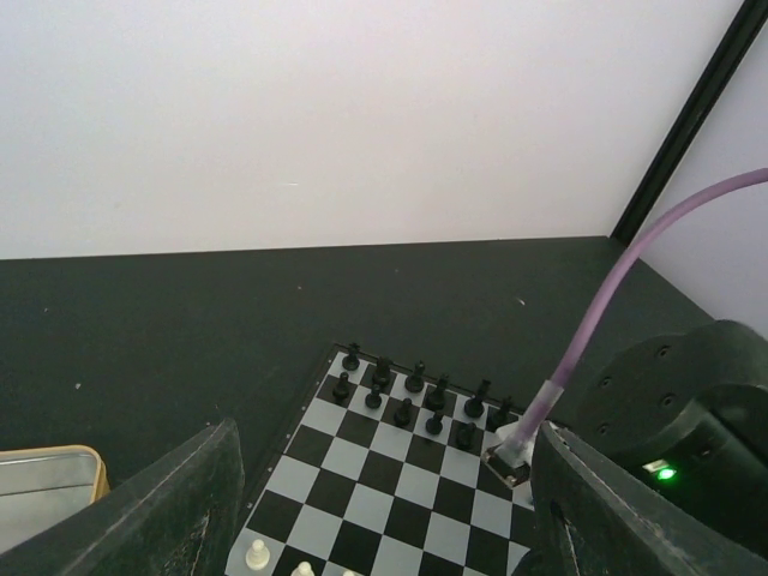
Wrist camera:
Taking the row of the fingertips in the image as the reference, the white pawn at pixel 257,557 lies below it.
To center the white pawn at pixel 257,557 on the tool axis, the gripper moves 8.9 cm to the left and 22.6 cm down.
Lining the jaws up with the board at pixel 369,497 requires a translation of 1.6 cm to the left and 23.2 cm down.
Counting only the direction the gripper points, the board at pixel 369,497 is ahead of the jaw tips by 18.8 cm.
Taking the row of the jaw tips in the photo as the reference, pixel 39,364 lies above it.
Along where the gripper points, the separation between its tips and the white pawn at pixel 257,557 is 13.2 cm.
